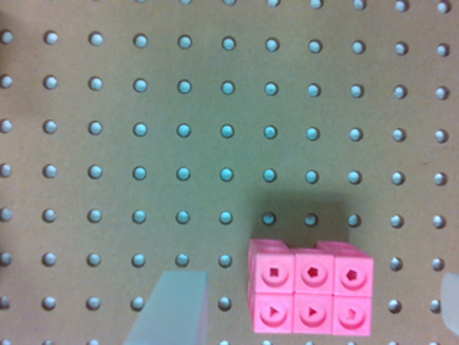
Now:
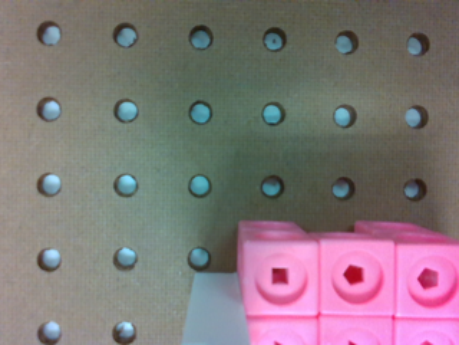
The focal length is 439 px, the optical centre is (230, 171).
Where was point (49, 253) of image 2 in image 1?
[137, 256]
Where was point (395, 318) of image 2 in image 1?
[333, 295]
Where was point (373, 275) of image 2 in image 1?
[323, 272]
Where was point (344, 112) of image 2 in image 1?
[312, 174]
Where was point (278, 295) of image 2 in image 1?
[273, 282]
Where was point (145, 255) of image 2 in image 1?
[193, 258]
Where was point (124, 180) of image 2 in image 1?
[181, 213]
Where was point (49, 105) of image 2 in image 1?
[138, 170]
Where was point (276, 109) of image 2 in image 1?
[271, 172]
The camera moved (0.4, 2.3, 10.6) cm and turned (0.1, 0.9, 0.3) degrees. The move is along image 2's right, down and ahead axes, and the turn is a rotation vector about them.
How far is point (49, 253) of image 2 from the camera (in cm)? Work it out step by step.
Match in image 1: (137, 256)
Lens distortion: small
With the camera's turn undone = (137, 256) rotated by (-0.1, -0.9, -0.3) degrees = (130, 258)
Disparity in x = 130 − 49 = 81 px
Pixels from centre = 130 − 230 = -100 px
Depth = (focal length × move right − pixels from centre × move ahead) / disparity = (439 × 0.4 − (-100) × 10.6) / 81 = (175.6 − (-1060)) / 81 = 1235.6 / 81 = 15.3 cm
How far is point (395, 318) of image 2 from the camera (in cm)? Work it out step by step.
Match in image 1: (333, 295)
Lens distortion: small
With the camera's turn undone = (333, 295) rotated by (-0.1, -0.9, -0.3) degrees = (326, 295)
Disparity in x = 326 − 395 = -69 px
Pixels from centre = 326 − 230 = 96 px
Depth = (focal length × move right − pixels from centre × move ahead) / disparity = (439 × 0.4 − 96 × 10.6) / (-69) = (175.6 − 1017.6) / (-69) = -842 / (-69) = 12.2 cm
